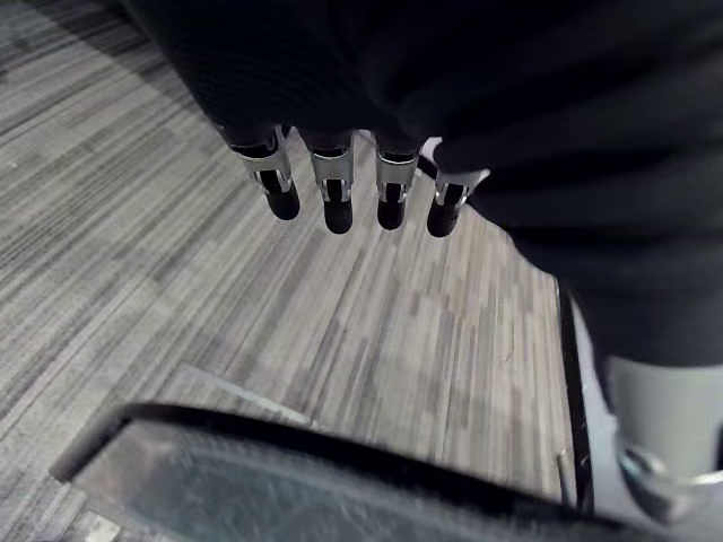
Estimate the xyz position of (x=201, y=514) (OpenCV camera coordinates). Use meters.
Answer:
(-0.041, 0.057, 0.084)

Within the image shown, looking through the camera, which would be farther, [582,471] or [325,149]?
[582,471]

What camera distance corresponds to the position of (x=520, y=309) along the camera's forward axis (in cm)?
124.2

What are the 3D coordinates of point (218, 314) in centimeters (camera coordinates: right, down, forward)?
(-28.3, 6.2, 63.5)

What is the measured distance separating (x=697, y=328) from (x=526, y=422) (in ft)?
3.39

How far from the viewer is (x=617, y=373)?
0.08 m

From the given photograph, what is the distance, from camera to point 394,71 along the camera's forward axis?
0.06 m

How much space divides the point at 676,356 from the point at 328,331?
2.328 ft

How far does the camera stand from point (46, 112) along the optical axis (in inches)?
23.10

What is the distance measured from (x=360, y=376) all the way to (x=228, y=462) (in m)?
0.71

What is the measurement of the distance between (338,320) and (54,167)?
57.3 cm

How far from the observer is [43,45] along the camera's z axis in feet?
2.03

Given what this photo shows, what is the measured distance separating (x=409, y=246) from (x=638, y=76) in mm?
988

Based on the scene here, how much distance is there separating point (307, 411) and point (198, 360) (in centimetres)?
22.4

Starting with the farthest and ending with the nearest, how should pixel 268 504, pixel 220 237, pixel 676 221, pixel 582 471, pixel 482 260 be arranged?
pixel 482 260, pixel 582 471, pixel 220 237, pixel 268 504, pixel 676 221

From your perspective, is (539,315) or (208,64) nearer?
(208,64)

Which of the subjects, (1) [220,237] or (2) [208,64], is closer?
(2) [208,64]

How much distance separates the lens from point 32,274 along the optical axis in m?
0.50

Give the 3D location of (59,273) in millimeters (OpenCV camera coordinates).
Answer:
(-476, -11, 521)

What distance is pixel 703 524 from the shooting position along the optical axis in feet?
0.32

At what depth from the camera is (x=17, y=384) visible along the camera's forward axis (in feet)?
1.48

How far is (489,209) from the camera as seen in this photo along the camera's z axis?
74 mm

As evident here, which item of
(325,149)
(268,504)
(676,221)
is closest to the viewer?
(676,221)
